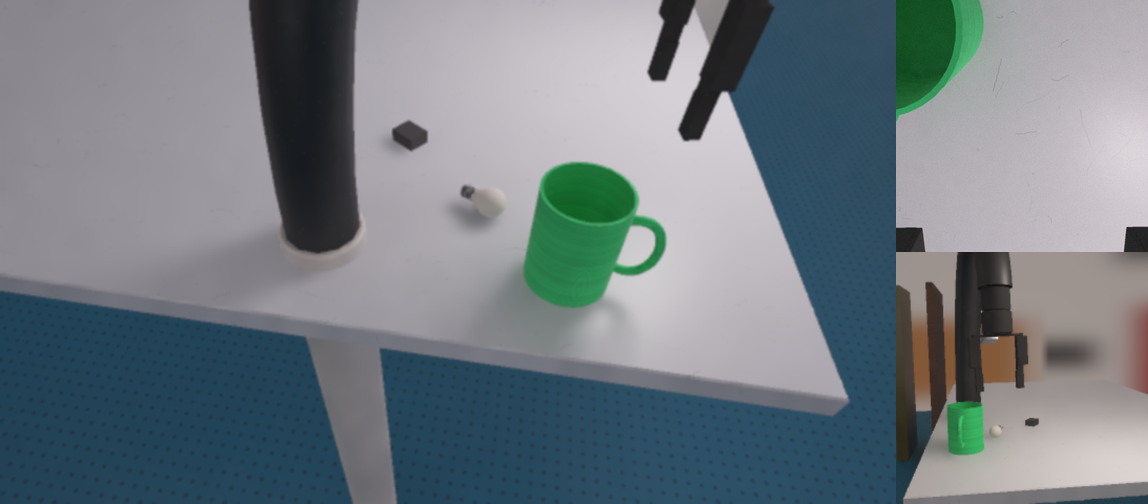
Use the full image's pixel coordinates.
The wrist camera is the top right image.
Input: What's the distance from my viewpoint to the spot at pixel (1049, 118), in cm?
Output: 27.2 cm
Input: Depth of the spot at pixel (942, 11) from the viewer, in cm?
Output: 23.9 cm
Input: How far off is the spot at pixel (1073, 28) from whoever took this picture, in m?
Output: 0.250 m
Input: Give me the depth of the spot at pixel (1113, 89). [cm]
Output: 26.6 cm
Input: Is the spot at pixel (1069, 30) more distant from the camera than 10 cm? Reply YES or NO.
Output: YES
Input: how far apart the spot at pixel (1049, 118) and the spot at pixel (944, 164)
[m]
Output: 0.100 m
